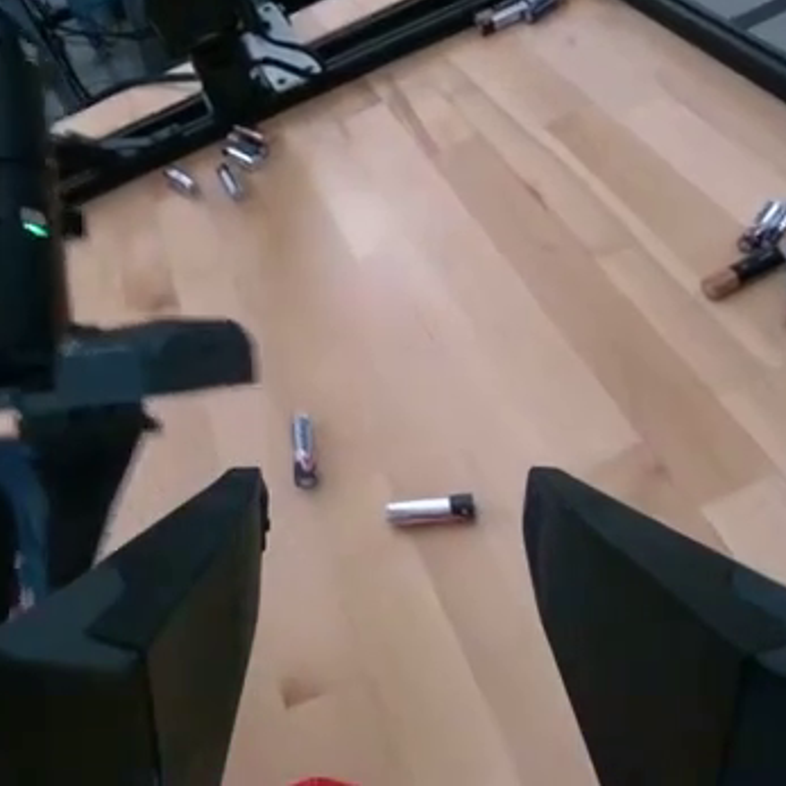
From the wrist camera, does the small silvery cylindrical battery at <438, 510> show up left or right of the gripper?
Right.
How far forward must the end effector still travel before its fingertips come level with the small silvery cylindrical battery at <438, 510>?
26.1 cm.
